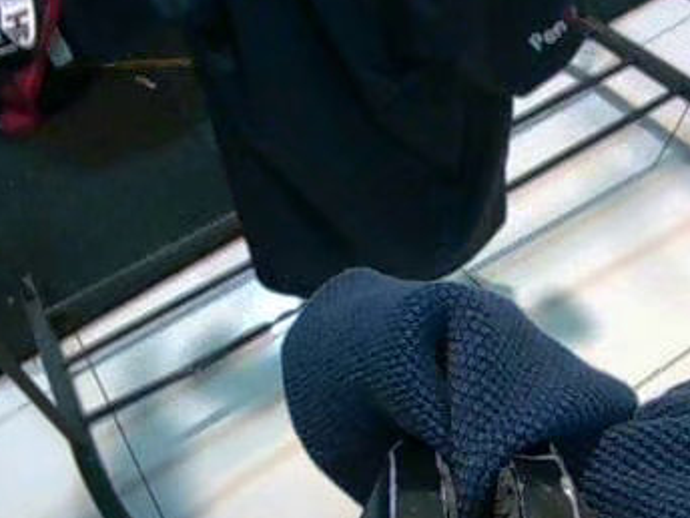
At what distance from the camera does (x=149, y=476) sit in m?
1.079

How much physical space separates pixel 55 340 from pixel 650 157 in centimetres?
91.7

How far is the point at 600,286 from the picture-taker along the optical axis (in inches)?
43.89

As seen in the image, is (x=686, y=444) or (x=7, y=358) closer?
(x=686, y=444)

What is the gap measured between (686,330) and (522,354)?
1.034m

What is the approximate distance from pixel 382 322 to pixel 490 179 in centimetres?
74.6

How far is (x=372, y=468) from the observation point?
110mm

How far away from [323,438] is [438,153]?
2.273ft

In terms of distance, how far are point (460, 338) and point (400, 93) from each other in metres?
0.656

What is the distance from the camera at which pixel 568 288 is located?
112.5cm

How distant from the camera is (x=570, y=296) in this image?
3.653 ft

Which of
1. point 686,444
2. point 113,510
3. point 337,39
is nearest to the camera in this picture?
point 686,444

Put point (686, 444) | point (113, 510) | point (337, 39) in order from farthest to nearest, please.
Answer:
1. point (113, 510)
2. point (337, 39)
3. point (686, 444)

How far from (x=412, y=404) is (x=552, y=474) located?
1.9 cm

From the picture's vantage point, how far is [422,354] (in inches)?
3.89

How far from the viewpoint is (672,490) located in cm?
9.2

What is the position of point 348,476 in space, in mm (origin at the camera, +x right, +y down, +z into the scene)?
(1, 31, 115)

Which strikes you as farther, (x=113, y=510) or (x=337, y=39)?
(x=113, y=510)

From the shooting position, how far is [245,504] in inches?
39.95

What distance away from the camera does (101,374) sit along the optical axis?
121.8 centimetres

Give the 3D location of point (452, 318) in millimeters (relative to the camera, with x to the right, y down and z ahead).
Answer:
(14, 7, 102)

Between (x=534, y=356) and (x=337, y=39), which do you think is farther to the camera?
(x=337, y=39)

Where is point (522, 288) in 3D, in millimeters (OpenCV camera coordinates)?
(256, 41, 1143)
